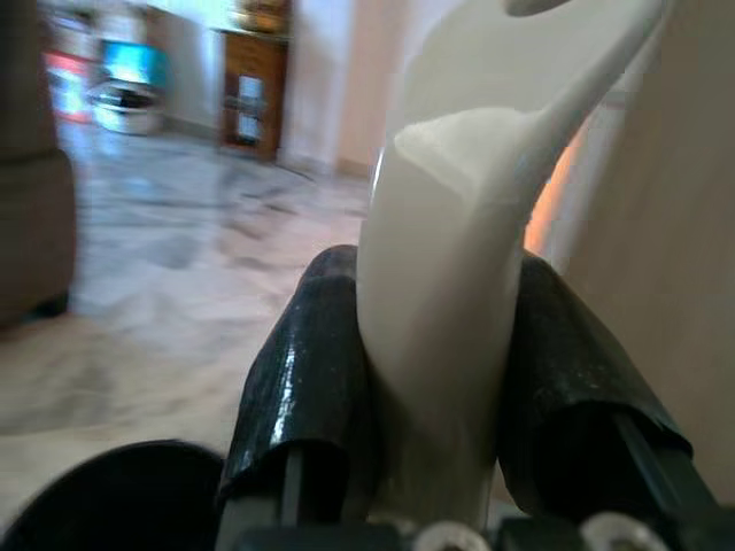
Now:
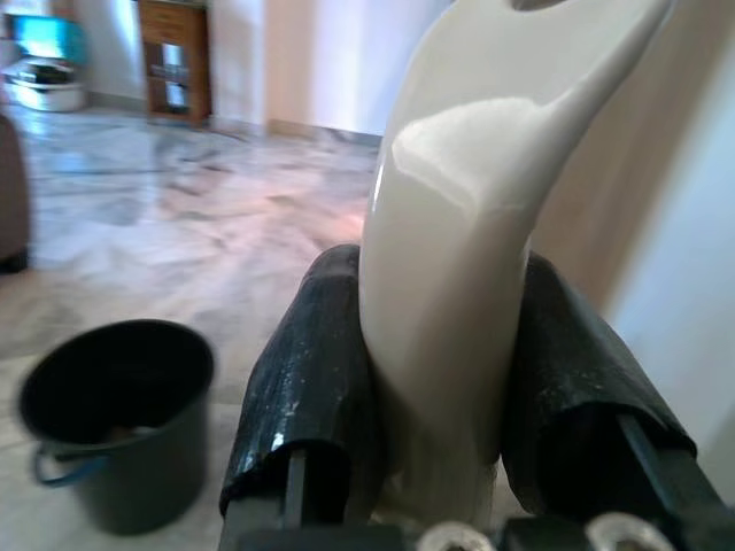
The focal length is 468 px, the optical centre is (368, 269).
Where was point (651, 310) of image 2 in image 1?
out of view
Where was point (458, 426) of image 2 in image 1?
on the gripper
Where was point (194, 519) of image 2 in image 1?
out of view
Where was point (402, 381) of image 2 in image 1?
on the gripper
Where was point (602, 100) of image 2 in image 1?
on the gripper
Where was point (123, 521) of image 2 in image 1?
out of view
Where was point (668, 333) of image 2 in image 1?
out of view
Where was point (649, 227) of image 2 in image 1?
out of view
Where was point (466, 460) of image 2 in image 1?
on the gripper
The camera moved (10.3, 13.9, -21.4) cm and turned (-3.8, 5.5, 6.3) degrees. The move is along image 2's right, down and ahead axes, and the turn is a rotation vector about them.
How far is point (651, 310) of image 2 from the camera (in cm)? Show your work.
In image 1: out of view, so can't triangulate
Depth ~ 83.6 cm
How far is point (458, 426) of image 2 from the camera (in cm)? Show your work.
In image 1: it moves with the camera, so can't triangulate
Depth ~ 6.3 cm
